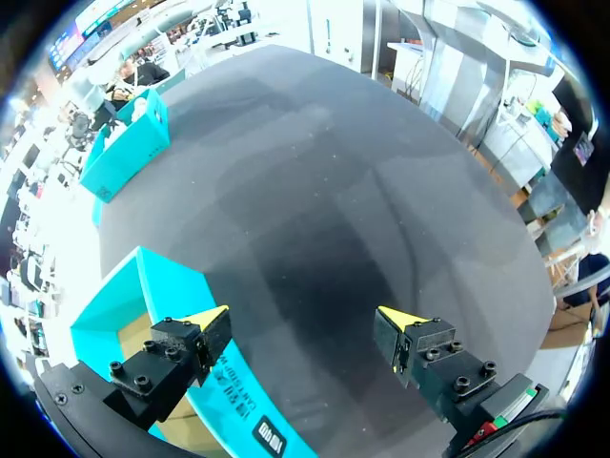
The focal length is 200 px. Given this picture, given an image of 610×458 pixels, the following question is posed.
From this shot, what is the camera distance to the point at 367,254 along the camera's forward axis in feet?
0.94

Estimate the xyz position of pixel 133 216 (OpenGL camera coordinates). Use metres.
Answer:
(-0.418, 0.043, -0.367)

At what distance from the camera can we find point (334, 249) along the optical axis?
29.4 cm

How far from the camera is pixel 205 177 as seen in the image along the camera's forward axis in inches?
14.74

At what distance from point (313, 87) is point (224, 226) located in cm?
46.7

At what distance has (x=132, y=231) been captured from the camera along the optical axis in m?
0.35

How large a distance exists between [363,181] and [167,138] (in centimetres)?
53.7

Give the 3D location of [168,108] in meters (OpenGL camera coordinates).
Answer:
(-0.551, 0.512, -0.566)

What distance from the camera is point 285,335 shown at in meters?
0.25

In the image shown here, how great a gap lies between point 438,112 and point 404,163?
21.04 inches

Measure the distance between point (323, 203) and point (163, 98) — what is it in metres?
0.99

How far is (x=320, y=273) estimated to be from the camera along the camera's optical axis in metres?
0.28

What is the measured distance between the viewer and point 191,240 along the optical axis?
32.3cm

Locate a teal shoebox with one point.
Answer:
(123,157)

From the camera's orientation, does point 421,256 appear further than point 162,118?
No

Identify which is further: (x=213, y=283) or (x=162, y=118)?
(x=162, y=118)

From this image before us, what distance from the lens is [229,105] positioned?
0.48 meters

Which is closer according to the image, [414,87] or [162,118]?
[162,118]
